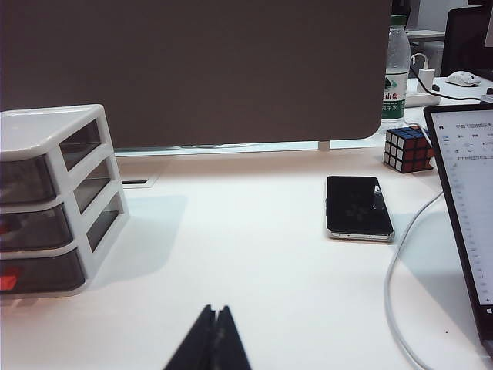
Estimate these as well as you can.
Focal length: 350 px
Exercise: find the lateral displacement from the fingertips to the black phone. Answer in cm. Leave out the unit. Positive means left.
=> -14.3
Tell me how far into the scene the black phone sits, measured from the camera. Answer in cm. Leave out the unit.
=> 46.1
